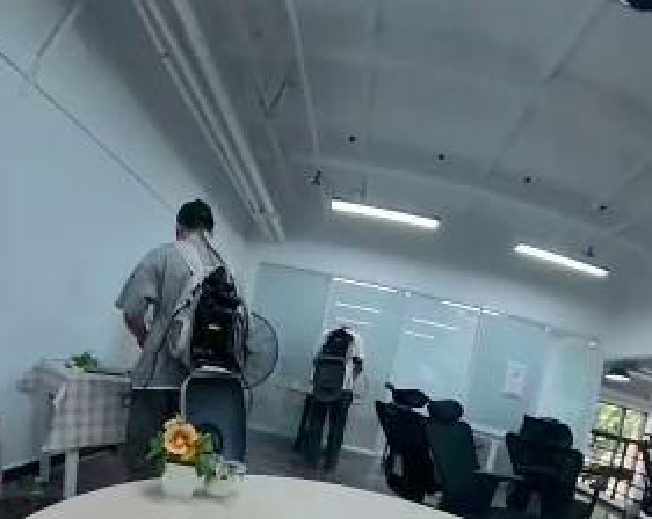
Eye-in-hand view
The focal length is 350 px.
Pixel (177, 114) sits 9.9 feet from the camera.
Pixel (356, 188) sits 16.2 feet from the camera.
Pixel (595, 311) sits 15.4 feet from the camera.
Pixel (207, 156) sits 12.2 feet from the camera.
